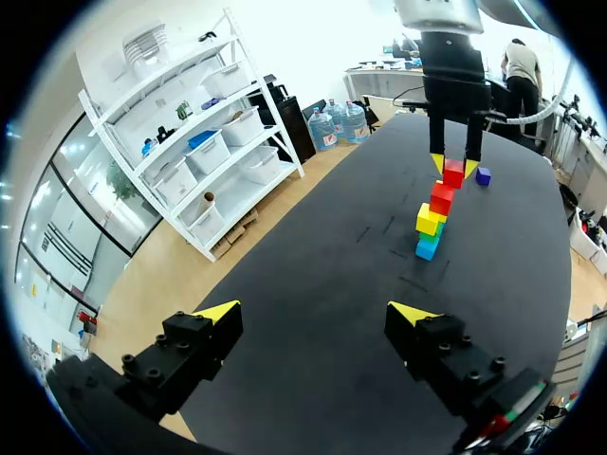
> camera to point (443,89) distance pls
Close to 0.133 meters.
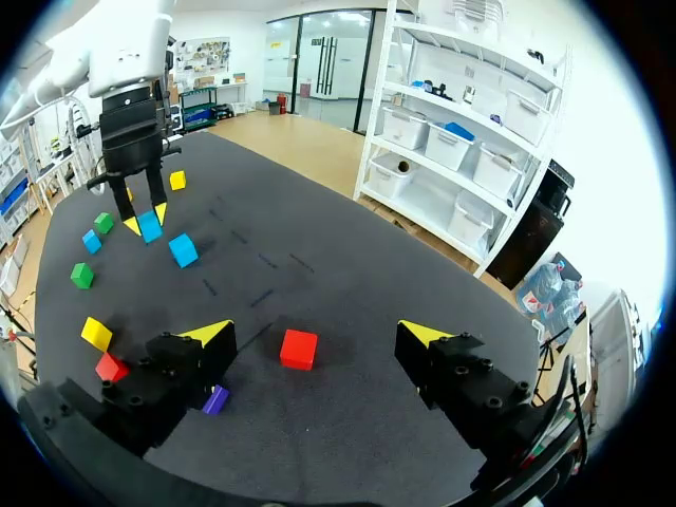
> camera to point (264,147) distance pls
Close to 2.271 meters.
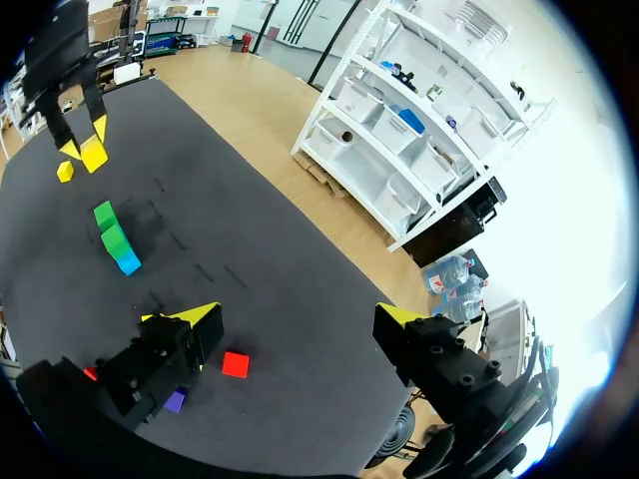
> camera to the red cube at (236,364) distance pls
Close to 0.211 meters.
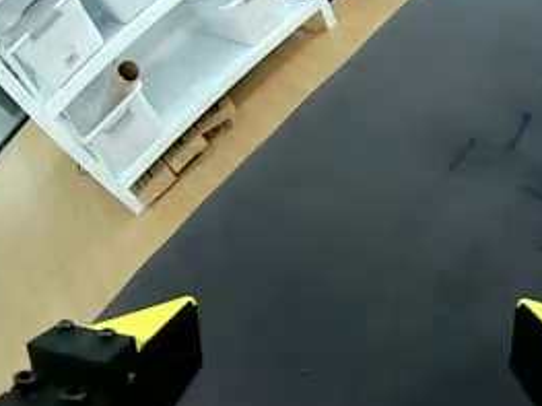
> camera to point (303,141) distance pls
Close to 0.420 meters.
